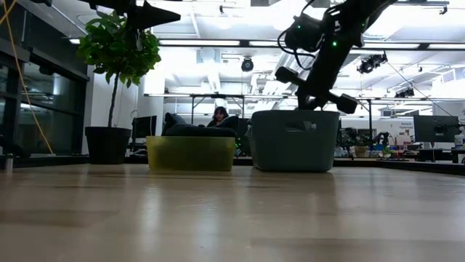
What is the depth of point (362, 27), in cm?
47.2
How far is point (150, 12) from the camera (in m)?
0.435
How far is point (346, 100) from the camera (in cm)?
49.7
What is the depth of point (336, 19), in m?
0.460
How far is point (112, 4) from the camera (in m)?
0.393
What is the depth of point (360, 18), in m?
0.452
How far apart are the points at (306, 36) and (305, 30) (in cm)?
1.2
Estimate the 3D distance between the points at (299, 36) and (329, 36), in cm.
6.0
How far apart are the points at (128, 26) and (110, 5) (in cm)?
5.4
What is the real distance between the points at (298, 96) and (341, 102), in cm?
9.0
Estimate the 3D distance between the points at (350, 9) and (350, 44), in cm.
6.2
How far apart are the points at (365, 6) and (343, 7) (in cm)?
3.8
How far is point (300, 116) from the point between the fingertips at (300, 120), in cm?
1.7
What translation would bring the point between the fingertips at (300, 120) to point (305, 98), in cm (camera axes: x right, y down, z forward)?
-0.3, -4.8, -5.0
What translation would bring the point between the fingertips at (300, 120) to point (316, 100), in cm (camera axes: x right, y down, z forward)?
2.1, -4.2, -5.4
